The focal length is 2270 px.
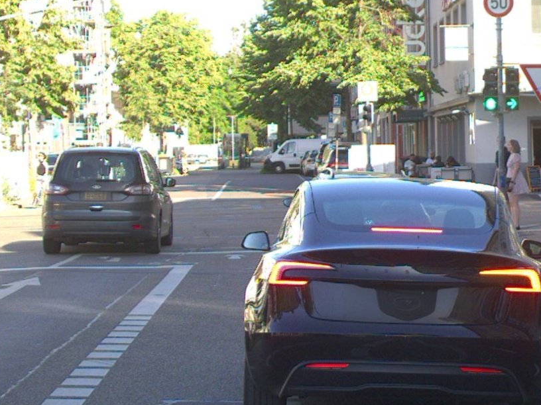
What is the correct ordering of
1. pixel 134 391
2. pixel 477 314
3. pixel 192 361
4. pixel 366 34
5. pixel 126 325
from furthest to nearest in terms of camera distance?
pixel 366 34 > pixel 126 325 > pixel 192 361 > pixel 134 391 > pixel 477 314

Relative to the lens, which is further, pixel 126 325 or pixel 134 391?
pixel 126 325

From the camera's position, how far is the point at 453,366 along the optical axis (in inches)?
481

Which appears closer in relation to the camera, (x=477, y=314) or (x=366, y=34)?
(x=477, y=314)

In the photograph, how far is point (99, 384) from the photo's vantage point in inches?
628

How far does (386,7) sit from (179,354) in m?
58.7

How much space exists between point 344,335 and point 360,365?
19cm

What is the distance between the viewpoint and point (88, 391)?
50.9 ft

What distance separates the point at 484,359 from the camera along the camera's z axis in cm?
1220

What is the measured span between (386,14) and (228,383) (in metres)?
60.8

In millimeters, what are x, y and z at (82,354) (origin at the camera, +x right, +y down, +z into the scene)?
(-1504, 1208, 18292)

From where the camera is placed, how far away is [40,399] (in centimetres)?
1494

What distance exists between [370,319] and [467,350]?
61 cm

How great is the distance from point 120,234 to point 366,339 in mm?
23284

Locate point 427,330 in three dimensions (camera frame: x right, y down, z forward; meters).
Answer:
(0.85, 0.68, 12.19)

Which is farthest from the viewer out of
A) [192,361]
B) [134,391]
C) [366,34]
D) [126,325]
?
[366,34]

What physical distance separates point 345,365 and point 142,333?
28.4 feet

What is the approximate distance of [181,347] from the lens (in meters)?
19.3

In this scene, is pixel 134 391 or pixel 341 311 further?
pixel 134 391

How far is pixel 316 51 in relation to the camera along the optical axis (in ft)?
251

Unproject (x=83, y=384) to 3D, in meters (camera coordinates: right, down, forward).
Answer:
(-1.30, 1.26, 15.90)

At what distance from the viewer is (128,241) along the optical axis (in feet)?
116

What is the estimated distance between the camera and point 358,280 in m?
12.4
